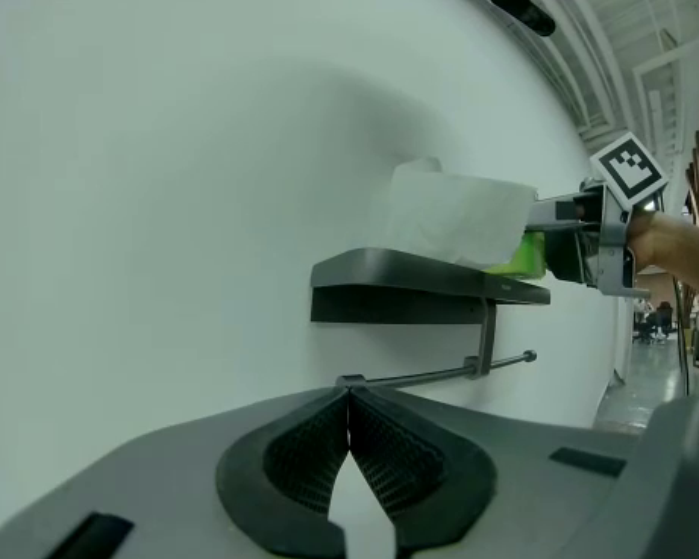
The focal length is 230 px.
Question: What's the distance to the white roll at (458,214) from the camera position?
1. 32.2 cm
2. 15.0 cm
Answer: 2

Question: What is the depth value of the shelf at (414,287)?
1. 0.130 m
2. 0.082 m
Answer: 1

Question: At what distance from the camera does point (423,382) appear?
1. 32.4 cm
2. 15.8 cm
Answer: 2

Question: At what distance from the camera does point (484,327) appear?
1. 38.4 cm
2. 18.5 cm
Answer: 2

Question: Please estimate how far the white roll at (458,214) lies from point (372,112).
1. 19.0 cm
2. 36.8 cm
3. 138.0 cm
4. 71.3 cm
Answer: 1

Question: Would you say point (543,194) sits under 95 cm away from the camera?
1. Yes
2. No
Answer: 1

